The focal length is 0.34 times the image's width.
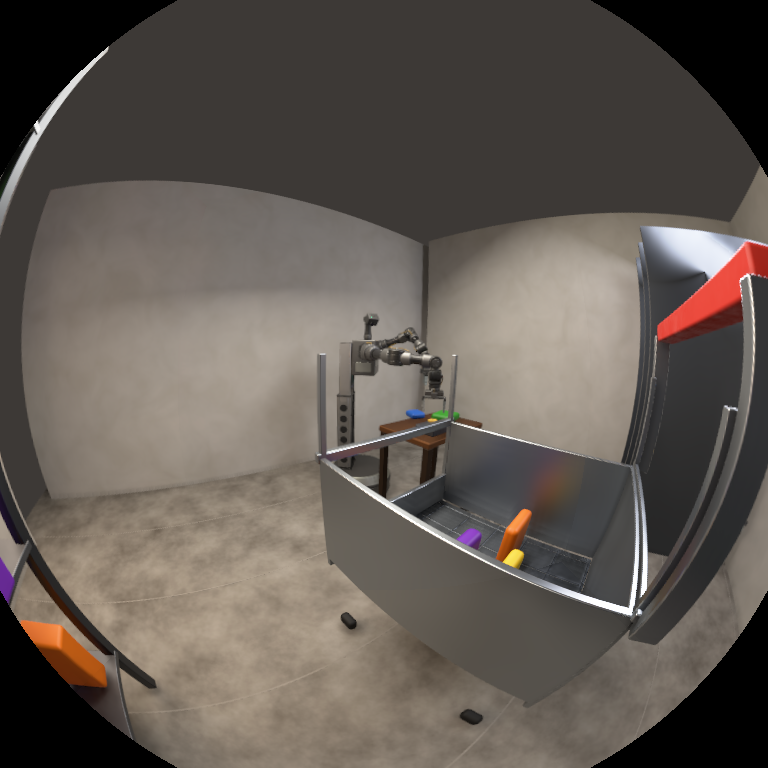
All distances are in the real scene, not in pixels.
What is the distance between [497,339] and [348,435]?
6.570ft

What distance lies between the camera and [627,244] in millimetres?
1521

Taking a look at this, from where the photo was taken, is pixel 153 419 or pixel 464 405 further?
pixel 464 405

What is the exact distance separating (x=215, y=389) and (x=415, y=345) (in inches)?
71.69

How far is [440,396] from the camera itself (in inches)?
58.92

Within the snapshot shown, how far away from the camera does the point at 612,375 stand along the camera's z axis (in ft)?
6.133

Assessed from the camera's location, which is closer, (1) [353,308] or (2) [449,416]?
(2) [449,416]

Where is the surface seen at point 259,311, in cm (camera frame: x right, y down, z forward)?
(-118.1, -68.8, 223.8)

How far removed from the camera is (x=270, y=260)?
2209 mm

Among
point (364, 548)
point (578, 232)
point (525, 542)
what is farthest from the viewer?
point (578, 232)

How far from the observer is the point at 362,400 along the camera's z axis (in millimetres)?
3218

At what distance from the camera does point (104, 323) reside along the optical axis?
124.6 cm

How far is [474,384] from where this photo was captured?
3.125 meters

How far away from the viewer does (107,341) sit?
1.292 meters

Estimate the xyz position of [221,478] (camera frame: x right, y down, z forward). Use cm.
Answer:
(-161.1, 93.7, 214.5)

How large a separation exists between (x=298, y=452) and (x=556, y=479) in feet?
8.254

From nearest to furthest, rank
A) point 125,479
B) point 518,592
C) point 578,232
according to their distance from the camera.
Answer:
point 518,592 → point 125,479 → point 578,232

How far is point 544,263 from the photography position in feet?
7.467

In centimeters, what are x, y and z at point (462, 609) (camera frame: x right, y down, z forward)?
(15.7, 45.2, 37.3)

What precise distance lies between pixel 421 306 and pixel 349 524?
3.471 meters

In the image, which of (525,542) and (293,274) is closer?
(525,542)

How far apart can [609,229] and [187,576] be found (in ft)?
14.574

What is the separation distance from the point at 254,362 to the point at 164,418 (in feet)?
3.373
